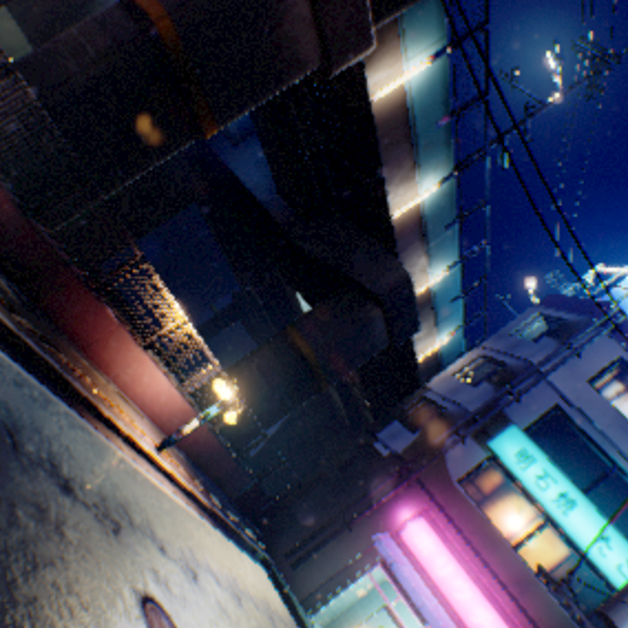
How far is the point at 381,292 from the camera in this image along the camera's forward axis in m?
24.1

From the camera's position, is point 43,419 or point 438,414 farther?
point 438,414

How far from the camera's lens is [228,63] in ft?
45.5

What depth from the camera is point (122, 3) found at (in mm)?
12944

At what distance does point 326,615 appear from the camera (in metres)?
26.7

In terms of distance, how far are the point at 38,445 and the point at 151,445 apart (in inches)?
277

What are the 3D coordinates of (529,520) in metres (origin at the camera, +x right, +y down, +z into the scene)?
(7.21, 6.89, 25.23)

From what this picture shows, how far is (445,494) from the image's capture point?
25.5m

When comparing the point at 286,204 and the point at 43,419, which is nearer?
the point at 43,419

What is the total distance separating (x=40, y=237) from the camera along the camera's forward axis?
1217 cm

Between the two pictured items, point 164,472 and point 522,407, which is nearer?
point 164,472

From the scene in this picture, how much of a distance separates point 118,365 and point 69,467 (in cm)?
622

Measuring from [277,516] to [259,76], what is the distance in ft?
61.5

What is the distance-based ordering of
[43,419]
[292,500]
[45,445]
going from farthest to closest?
[292,500] > [43,419] > [45,445]

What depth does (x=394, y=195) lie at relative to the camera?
21813mm

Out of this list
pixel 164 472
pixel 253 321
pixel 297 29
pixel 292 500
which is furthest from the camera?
pixel 253 321

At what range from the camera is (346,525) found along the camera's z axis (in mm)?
25269

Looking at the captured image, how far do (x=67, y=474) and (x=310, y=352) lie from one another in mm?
14933

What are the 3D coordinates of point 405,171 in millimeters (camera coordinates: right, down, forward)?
(2705, -4370, 21274)

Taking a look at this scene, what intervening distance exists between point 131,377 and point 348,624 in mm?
15613

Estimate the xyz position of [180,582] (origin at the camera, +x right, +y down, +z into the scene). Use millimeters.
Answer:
(-2223, 4325, 11810)

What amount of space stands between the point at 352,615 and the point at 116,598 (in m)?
20.8

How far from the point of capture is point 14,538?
6.75m
